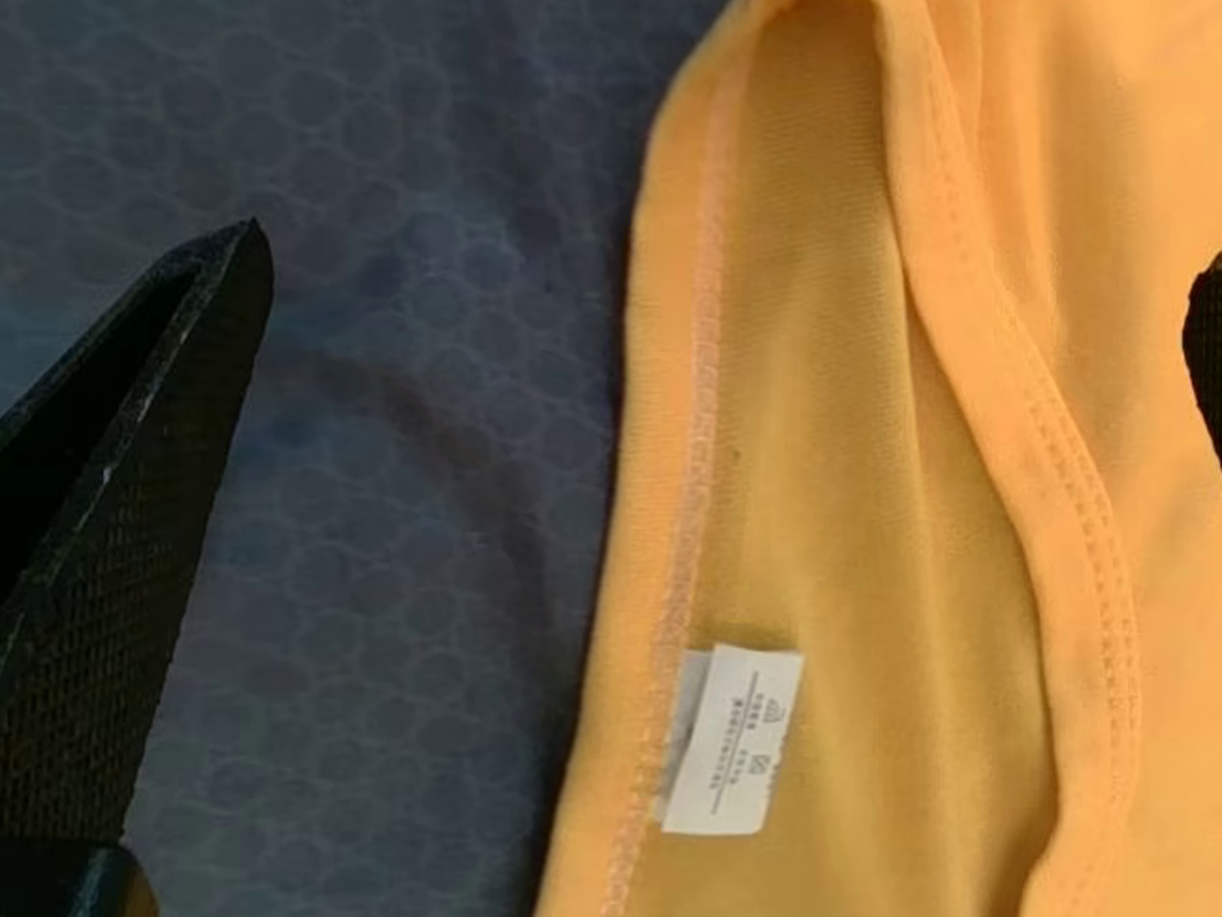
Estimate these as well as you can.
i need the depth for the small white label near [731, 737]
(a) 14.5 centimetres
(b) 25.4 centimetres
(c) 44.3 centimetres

a

